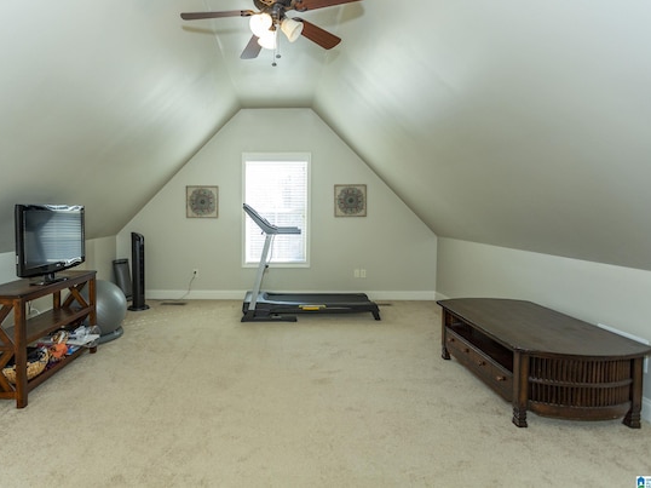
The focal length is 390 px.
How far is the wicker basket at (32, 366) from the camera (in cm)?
276.8
